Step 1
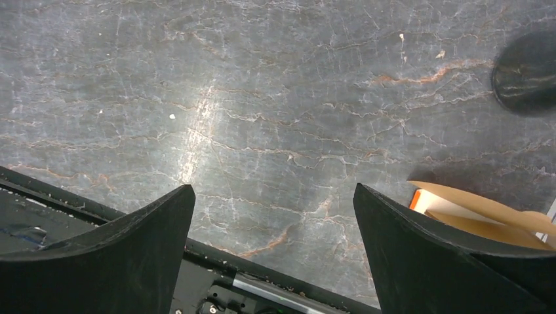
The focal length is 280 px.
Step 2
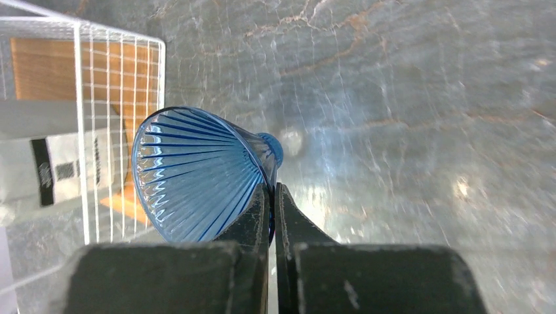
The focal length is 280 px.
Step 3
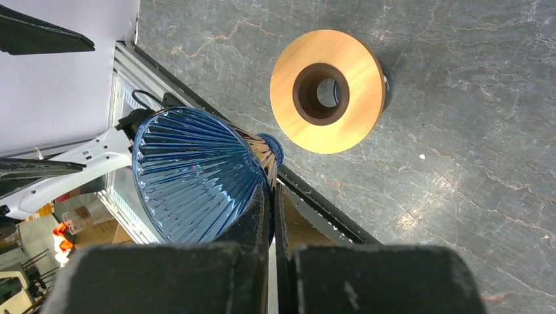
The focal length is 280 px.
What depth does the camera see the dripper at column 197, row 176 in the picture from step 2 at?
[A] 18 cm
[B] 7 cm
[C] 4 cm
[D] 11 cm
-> A
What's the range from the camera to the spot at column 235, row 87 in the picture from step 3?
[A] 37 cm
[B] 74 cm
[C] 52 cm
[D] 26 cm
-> C
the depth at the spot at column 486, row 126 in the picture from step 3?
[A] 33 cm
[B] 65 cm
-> A
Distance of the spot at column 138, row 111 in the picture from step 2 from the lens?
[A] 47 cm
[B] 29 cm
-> B
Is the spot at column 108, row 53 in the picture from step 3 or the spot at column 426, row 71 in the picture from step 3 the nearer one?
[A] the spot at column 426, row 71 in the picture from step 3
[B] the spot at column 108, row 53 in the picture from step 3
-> A
